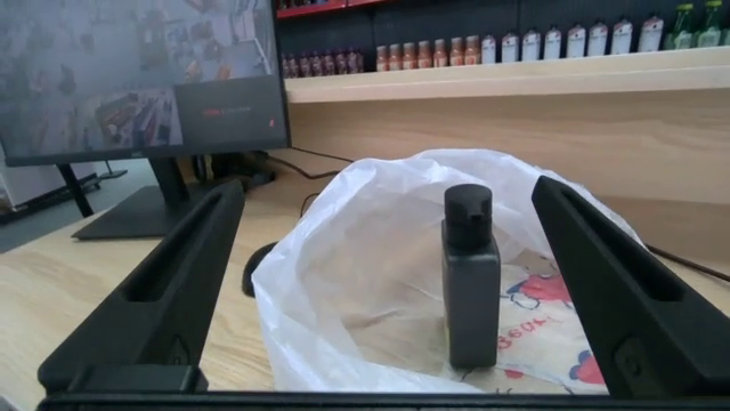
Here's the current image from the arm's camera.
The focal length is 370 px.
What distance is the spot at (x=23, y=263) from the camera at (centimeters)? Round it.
53cm
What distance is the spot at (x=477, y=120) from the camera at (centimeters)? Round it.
54cm
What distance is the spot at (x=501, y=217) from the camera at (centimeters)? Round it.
38cm
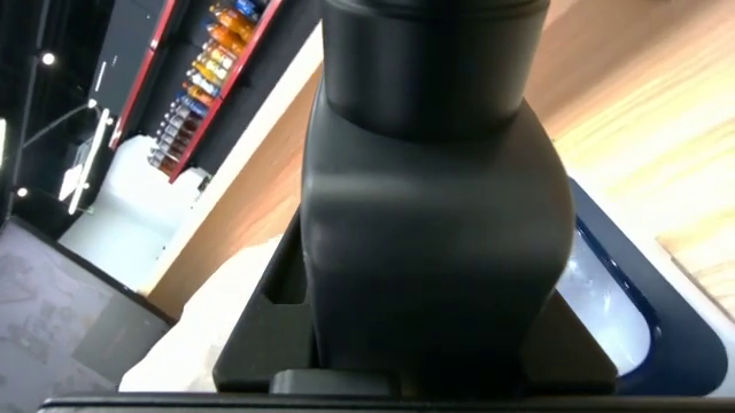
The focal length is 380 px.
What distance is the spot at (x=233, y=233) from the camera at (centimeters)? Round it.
61cm
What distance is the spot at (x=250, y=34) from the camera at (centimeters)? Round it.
184cm
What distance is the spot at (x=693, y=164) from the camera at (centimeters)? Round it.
19cm
